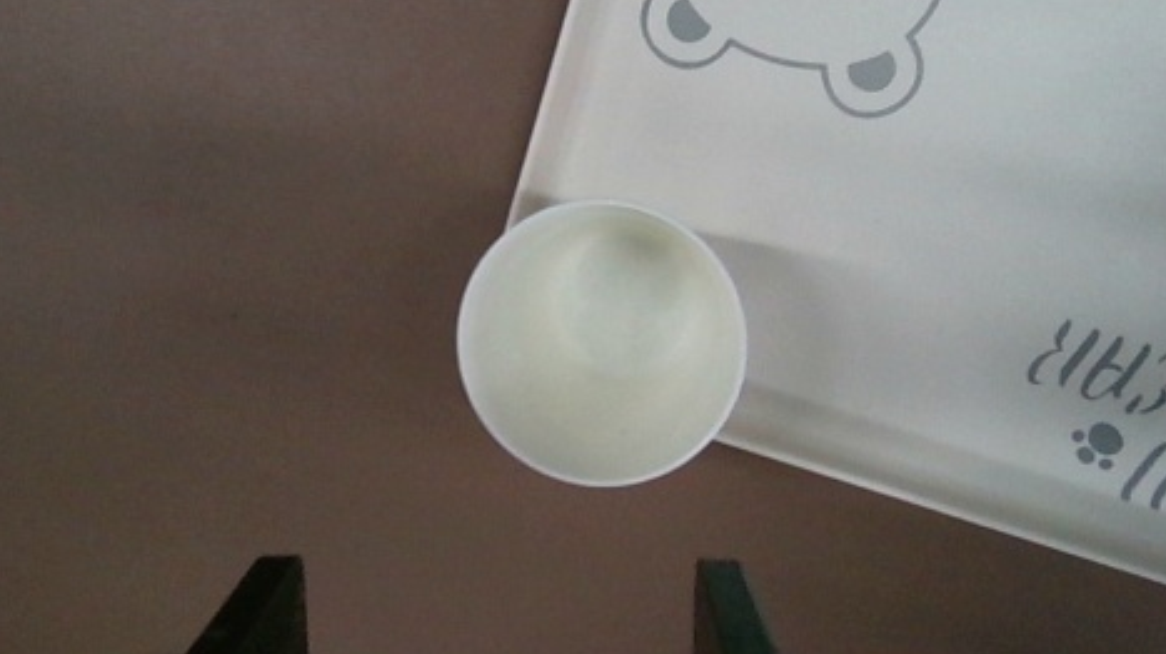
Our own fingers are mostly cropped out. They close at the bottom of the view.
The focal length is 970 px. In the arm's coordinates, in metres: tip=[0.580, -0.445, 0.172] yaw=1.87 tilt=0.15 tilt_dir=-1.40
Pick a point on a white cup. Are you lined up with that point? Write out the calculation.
White cup: at (602, 343)
Where the gripper would land: (571, 478)
Error right in the picture ≈ 0.000 m
Error up in the picture ≈ 0.024 m
Picture right, in the arm's axes = (cos(yaw), sin(yaw)) = (cos(1.87), sin(1.87)) = (-0.295, 0.956)
Picture up, in the arm's axes = (-sin(yaw), cos(yaw)) = (-0.956, -0.295)
Move = error right × picture right + error up × picture up = 0.000 × (-0.295, 0.956) + 0.024 × (-0.956, -0.295) = (-0.023, -0.007) m
Goal = tip + move = (0.580, -0.445) + (-0.023, -0.007) = (0.557, -0.452) m
Distance to move = √((-0.023)² + (-0.007)²) = 0.024 m
Lined up (within 0.02 m)? 0.024 ≥ 0.02, so no
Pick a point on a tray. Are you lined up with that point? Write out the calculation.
Tray: at (979, 68)
Where the gripper would land: (571, 478)
Error right in the picture ≈ 0.123 m
Error up in the picture ≈ 0.114 m
Picture right, in the arm's axes = (cos(yaw), sin(yaw)) = (cos(1.87), sin(1.87)) = (-0.295, 0.956)
Picture up, in the arm's axes = (-sin(yaw), cos(yaw)) = (-0.956, -0.295)
Move = error right × picture right + error up × picture up = 0.123 × (-0.295, 0.956) + 0.114 × (-0.956, -0.295) = (-0.145, 0.084) m
Goal = tip + move = (0.580, -0.445) + (-0.145, 0.084) = (0.435, -0.361) m
Distance to move = √((-0.145)² + 0.084²) = 0.168 m
Lined up (within 0.02 m)? 0.168 ≥ 0.02, so no
